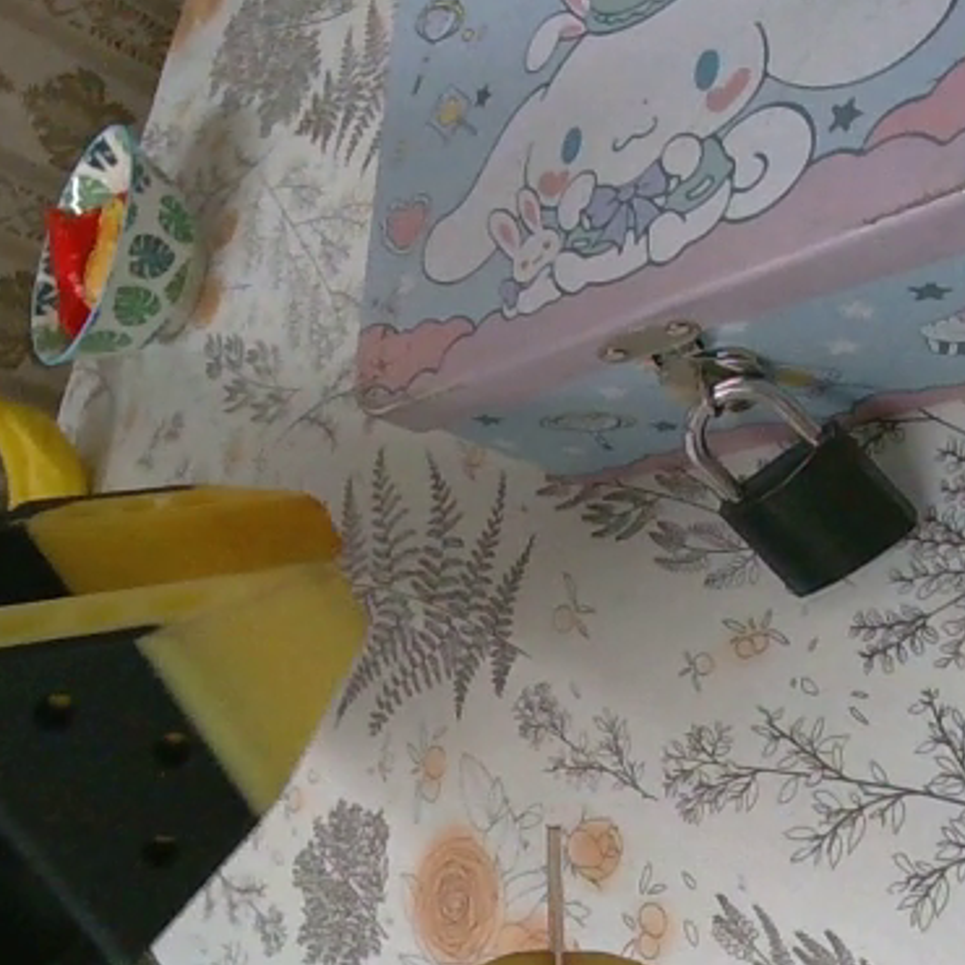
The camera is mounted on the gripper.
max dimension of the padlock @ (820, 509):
4.8 cm
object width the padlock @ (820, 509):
3.0 cm
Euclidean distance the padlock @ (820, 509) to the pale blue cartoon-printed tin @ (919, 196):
7.5 cm
